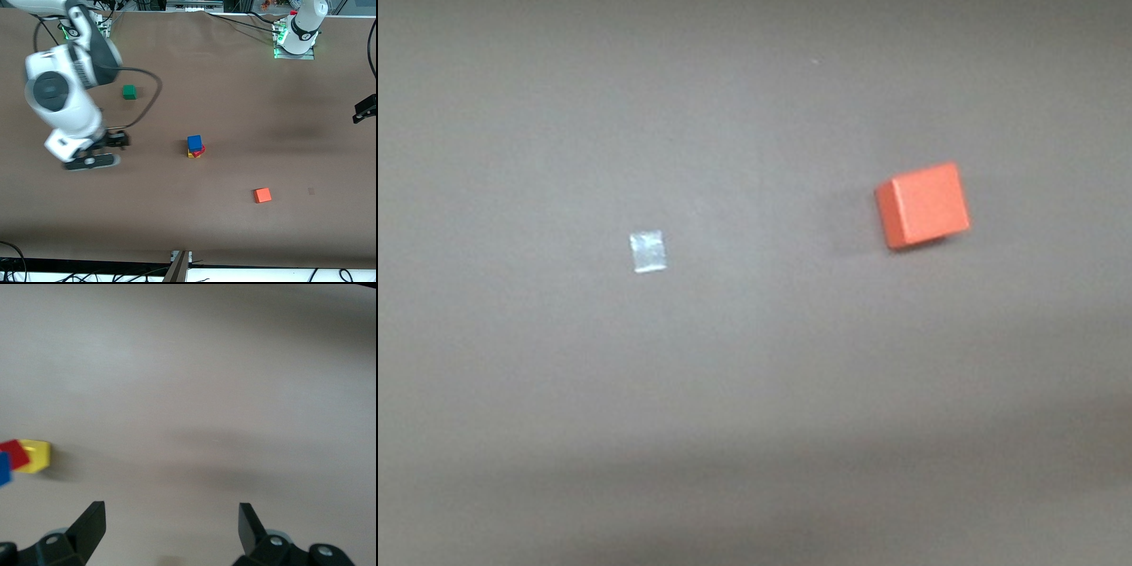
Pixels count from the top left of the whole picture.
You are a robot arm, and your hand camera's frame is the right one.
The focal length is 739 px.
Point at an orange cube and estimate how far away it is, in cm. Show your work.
Location: (923, 206)
Opposite edges: (881, 217), (963, 196)
Size in pixels = √((963 - 881)² + (217 - 196)²) = 85 px
Real size ≈ 6.2 cm
Distance = focal length × real size / size in pixels = 739 × 6.2 / 85 = 53.9 cm
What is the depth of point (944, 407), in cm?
59.5
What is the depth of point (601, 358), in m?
0.580
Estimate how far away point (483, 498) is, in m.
0.581
